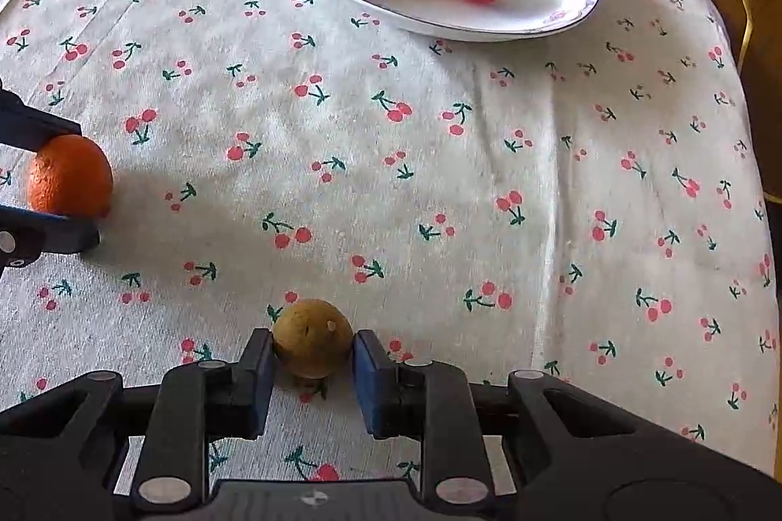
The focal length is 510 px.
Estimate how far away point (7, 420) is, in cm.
6.7
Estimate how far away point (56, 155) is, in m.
0.162
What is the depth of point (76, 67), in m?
0.216
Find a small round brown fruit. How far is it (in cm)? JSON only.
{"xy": [311, 337], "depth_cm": 13.5}
